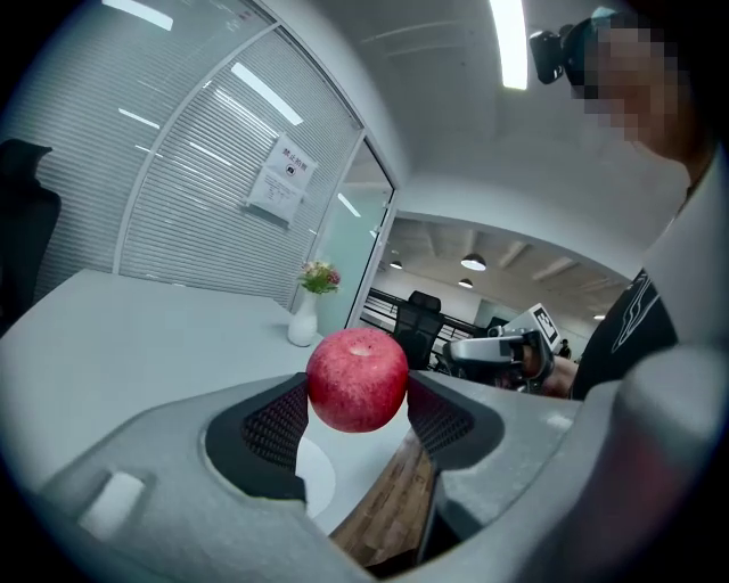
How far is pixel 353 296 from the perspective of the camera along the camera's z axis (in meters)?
2.116

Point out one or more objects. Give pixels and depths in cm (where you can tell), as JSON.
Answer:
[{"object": "red apple", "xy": [358, 379], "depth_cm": 8.0}, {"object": "small white plate", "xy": [312, 479]}]

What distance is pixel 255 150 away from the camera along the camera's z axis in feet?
2.318

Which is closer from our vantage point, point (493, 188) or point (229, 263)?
point (229, 263)

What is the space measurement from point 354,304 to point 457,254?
15.685ft

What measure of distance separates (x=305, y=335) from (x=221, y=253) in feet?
2.249

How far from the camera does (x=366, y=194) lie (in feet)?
5.620

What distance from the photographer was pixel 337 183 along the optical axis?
1.267m

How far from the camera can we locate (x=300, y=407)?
0.077 meters

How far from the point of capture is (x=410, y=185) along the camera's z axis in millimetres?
2163

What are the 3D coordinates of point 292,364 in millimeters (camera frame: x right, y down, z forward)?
(-207, 220, 457)

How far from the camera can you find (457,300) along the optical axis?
17.686 feet

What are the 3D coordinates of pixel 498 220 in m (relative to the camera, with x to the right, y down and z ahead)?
(1.539, -0.792, 1.590)

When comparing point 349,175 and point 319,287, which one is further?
point 349,175

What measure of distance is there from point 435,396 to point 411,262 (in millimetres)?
6181

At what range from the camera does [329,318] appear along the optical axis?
6.291ft

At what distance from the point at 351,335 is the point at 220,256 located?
3.379 feet

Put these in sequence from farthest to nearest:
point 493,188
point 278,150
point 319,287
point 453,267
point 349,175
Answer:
1. point 453,267
2. point 493,188
3. point 349,175
4. point 278,150
5. point 319,287
